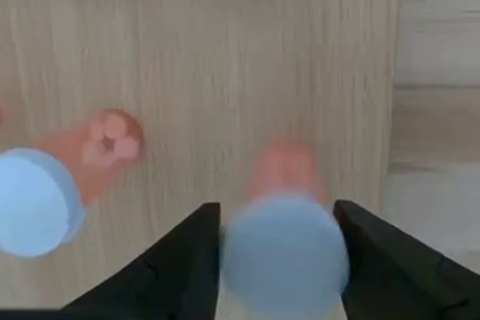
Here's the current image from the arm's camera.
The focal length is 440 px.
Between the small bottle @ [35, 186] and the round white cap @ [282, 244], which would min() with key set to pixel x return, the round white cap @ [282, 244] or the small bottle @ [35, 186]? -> The small bottle
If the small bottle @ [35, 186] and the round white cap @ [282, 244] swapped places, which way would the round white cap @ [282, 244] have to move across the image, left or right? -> Left
